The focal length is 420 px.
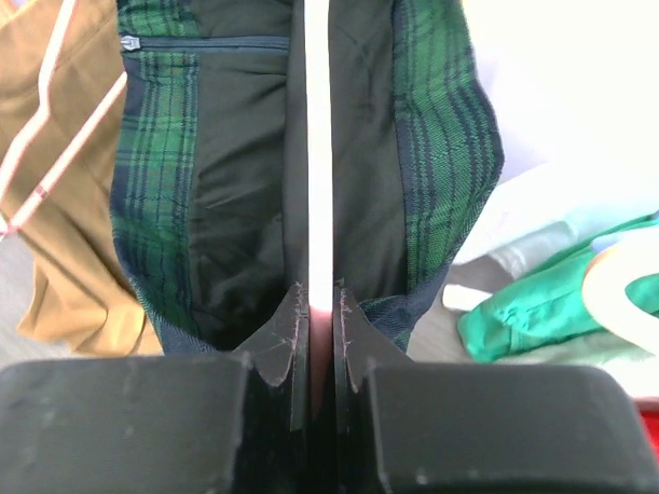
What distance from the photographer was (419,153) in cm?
20.6

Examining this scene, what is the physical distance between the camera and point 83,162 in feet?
1.309

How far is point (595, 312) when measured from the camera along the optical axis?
0.613 ft

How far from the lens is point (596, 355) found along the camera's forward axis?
30.5cm

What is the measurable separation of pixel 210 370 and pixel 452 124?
19.5cm

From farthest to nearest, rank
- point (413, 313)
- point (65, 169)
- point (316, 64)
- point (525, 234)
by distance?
1. point (65, 169)
2. point (525, 234)
3. point (413, 313)
4. point (316, 64)

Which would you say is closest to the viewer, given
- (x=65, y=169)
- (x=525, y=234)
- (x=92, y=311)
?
(x=525, y=234)

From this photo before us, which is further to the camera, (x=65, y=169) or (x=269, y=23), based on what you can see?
(x=65, y=169)

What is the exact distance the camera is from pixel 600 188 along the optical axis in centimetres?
26.0

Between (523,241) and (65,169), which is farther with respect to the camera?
(65,169)

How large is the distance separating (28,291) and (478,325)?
0.596m

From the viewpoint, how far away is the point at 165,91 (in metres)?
0.265

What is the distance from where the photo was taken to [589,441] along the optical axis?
0.030m

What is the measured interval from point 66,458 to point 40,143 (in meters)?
0.408

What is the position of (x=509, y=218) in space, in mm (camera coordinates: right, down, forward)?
(139, -22, 325)

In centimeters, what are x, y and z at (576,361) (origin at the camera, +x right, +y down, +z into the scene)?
(19.6, 9.1, 33.0)

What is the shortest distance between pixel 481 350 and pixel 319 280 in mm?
432

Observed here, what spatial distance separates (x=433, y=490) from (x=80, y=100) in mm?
427

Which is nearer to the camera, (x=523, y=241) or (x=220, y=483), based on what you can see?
(x=220, y=483)

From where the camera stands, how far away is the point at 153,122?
0.260 meters

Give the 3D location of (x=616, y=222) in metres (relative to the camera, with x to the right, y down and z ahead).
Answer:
(0.188, -0.016, 0.272)

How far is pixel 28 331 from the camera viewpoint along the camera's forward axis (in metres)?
0.550

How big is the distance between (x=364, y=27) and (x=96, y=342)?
51.5 cm
